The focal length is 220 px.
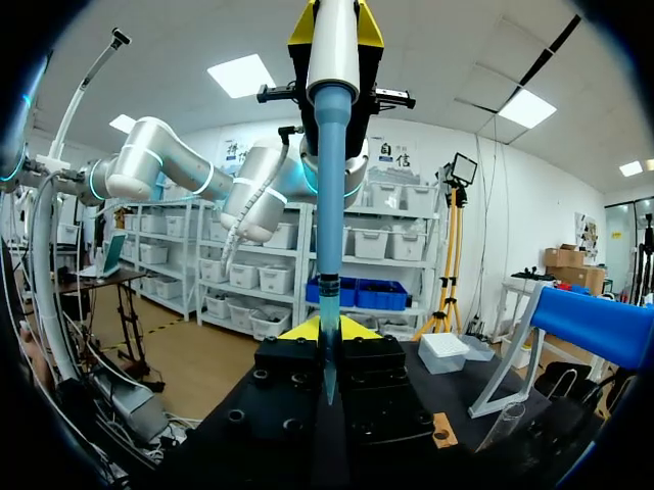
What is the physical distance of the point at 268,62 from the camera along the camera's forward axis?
1.44 m

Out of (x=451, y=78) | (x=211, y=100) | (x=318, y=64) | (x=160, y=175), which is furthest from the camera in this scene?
(x=160, y=175)

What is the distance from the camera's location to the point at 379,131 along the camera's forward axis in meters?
2.32

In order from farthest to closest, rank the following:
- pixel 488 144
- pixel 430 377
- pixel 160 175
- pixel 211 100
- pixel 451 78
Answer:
1. pixel 160 175
2. pixel 488 144
3. pixel 211 100
4. pixel 451 78
5. pixel 430 377

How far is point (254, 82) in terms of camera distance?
1.68m

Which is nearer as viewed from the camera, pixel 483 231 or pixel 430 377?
pixel 430 377

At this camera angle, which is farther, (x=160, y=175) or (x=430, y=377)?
(x=160, y=175)

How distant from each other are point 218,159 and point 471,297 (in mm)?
3749

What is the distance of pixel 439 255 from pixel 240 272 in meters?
1.81

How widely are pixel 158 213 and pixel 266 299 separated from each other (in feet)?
7.47

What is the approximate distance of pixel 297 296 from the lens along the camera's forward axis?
182.8 cm

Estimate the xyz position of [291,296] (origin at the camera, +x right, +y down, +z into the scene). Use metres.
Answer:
(-0.357, 0.524, 1.869)

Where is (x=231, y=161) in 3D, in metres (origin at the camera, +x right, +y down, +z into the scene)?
(-1.334, -1.020, 2.532)

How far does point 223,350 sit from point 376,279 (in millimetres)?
1720

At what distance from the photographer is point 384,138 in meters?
2.31

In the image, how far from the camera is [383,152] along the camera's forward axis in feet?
7.57

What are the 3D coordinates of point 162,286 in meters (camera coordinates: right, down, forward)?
(-2.166, 0.619, 2.097)

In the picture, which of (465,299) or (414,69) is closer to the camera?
(414,69)

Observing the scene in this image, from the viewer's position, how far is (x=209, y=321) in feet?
6.41

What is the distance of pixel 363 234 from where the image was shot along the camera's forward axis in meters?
1.70

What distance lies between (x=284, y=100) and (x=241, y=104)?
22.36 inches

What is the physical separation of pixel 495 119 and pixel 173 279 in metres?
4.59

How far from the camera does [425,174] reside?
2.24m
